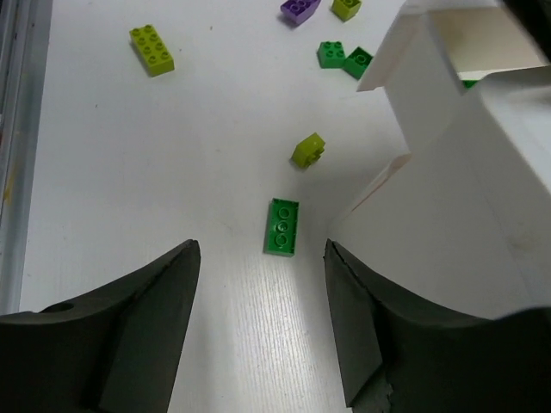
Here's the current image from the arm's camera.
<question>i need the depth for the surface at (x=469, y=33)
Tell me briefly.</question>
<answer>The distance between the lens and the surface at (x=469, y=33) is 25.6 centimetres.</answer>
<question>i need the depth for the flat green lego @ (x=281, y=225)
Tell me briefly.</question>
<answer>The distance between the lens and the flat green lego @ (x=281, y=225) is 38.8 centimetres.</answer>
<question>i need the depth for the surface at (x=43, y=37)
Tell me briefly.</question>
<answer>The distance between the lens and the surface at (x=43, y=37) is 43.3 centimetres.</answer>
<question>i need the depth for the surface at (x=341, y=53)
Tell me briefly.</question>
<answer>The distance between the lens and the surface at (x=341, y=53) is 47.8 centimetres.</answer>
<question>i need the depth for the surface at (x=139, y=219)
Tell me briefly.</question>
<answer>The distance between the lens and the surface at (x=139, y=219) is 36.9 centimetres.</answer>
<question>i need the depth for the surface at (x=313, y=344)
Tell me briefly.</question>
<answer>The distance between the lens and the surface at (x=313, y=344) is 35.4 centimetres.</answer>
